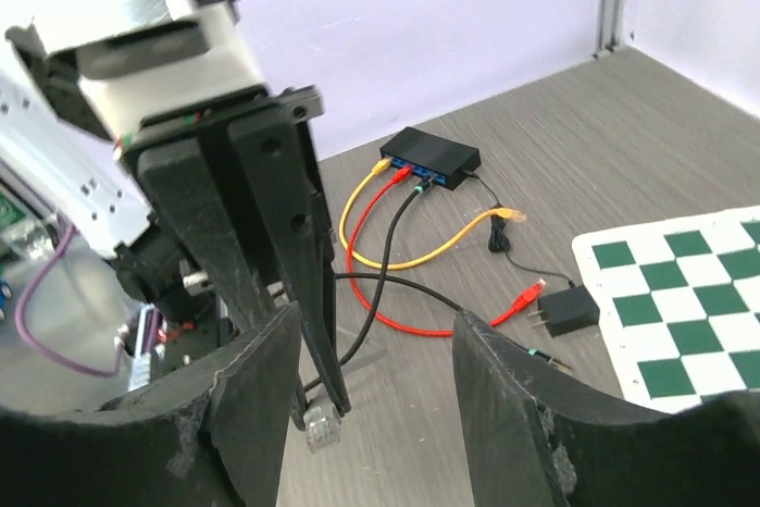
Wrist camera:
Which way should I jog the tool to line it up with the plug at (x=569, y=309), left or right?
Right

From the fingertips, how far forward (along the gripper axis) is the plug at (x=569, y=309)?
171 mm

